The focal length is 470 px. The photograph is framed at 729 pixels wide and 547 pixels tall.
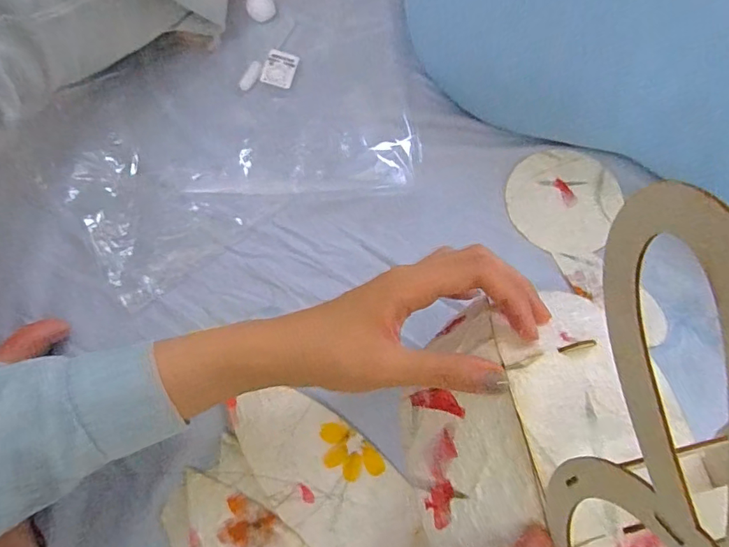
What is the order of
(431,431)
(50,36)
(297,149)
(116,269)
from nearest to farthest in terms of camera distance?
(431,431)
(50,36)
(116,269)
(297,149)

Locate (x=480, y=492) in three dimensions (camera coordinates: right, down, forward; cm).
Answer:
(6.1, 11.5, 24.9)

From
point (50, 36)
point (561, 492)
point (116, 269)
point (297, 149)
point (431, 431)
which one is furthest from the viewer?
point (297, 149)

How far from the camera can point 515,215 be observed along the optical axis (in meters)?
0.45

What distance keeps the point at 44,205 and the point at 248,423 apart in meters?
0.26

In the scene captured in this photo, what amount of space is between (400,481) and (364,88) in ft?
1.21

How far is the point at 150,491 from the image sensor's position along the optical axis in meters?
0.36

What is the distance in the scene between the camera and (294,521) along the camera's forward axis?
34.5 centimetres

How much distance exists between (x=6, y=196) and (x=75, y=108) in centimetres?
10.4

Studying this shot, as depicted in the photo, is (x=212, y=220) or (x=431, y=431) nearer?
(x=431, y=431)

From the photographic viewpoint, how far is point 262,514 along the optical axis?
1.137 ft

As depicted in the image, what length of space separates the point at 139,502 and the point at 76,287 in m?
0.18

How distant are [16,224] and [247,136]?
0.21 meters

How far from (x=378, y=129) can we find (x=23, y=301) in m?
0.35

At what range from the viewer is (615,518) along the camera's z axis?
219 millimetres

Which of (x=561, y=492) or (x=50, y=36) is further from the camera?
(x=50, y=36)

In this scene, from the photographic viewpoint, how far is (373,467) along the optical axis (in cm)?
36.1

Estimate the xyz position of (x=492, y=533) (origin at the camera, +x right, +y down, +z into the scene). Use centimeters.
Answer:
(6.5, 13.2, 24.1)

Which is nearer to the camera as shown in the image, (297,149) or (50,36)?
(50,36)

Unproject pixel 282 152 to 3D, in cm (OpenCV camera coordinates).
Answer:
(-7.9, -11.7, 45.6)

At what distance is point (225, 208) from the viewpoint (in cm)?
43.3

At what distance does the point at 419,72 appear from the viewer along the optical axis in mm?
495

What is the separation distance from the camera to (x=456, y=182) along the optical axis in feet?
1.50
